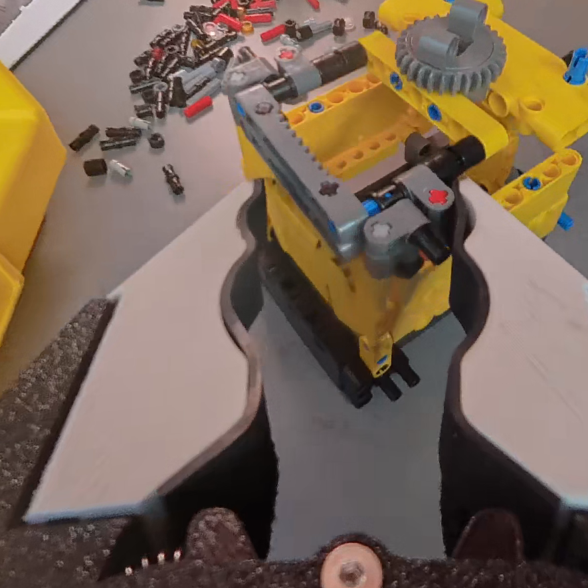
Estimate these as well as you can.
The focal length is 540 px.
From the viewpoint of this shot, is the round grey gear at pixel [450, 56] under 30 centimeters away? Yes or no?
yes
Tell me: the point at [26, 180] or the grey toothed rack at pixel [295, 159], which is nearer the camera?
The grey toothed rack at pixel [295, 159] is nearer the lens.
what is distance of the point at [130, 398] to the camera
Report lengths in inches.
Depth: 3.2 inches.
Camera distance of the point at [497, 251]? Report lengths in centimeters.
It's roughly 10.1 centimeters from the lens.
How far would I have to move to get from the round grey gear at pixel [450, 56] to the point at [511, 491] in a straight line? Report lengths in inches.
Best guess: 4.2 inches.
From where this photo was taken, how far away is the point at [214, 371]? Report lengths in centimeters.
The camera is 8.3 centimeters from the point at [214, 371].
